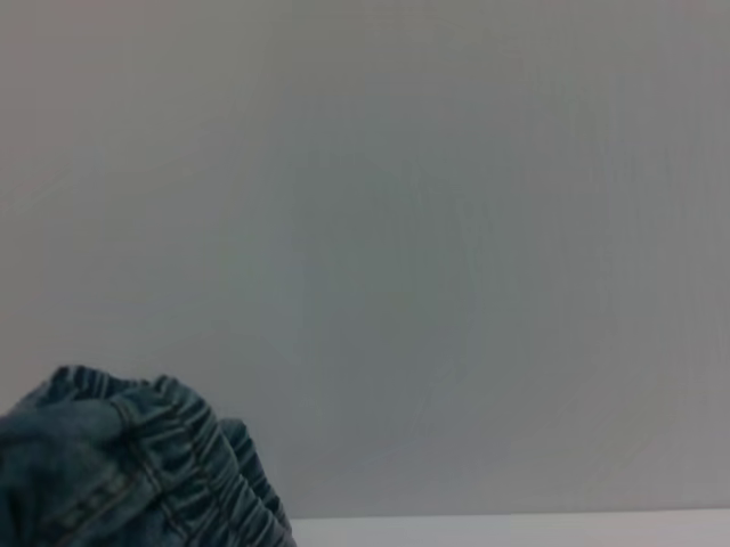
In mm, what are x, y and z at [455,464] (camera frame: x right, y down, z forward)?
(51, 116, 425)

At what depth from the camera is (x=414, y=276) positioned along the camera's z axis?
393mm

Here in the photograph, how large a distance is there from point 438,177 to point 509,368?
11.7 cm

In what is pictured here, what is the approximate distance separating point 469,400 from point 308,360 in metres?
0.102

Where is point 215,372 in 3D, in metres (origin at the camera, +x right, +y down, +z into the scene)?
(-0.104, 0.064, 0.454)

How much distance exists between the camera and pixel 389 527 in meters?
0.439

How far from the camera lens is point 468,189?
0.369m

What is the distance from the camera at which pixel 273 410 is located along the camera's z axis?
451mm

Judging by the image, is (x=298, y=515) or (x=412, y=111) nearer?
(x=412, y=111)

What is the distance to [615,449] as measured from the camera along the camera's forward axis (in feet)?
1.288

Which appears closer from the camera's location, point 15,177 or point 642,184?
point 642,184

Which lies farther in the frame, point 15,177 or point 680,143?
point 15,177

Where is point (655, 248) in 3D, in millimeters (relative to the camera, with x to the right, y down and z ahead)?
(143, -13, 351)

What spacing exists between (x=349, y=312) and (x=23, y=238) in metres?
0.230

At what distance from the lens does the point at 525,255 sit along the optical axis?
37.1cm

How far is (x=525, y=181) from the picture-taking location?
1.178 ft

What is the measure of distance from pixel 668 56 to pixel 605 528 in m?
0.253

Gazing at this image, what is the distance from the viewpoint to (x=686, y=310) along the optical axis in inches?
14.03

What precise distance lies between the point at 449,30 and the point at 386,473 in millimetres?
268

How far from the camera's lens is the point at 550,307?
1.235 feet

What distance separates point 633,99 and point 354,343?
0.204 meters
